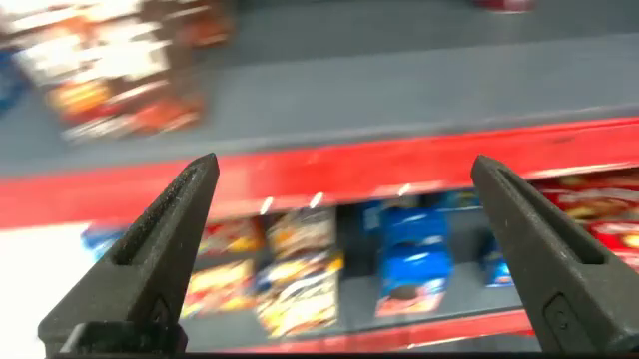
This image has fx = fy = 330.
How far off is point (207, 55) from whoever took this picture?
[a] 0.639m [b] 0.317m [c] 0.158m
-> b
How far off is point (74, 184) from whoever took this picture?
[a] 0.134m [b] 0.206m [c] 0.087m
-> b
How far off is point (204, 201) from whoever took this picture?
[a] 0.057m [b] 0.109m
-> b
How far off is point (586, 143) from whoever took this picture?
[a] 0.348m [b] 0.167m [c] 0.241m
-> c
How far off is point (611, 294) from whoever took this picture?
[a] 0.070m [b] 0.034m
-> a
